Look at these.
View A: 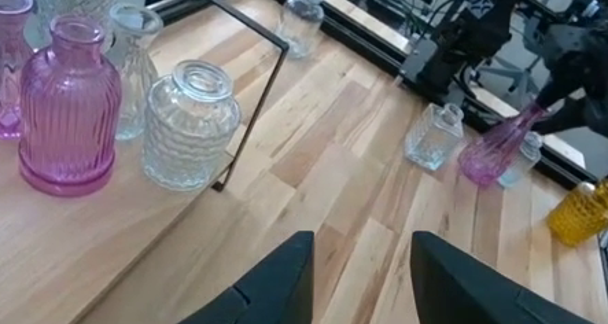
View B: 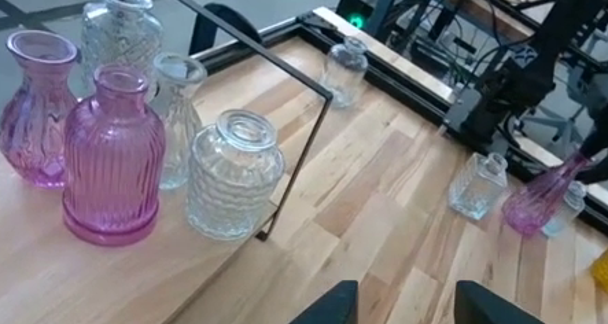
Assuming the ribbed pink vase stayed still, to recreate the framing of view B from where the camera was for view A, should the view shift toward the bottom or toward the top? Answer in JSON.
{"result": "toward the top"}
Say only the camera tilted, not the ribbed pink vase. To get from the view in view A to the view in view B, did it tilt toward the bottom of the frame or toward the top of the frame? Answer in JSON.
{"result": "toward the top of the frame"}
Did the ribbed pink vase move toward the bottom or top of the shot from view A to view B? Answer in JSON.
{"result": "bottom"}
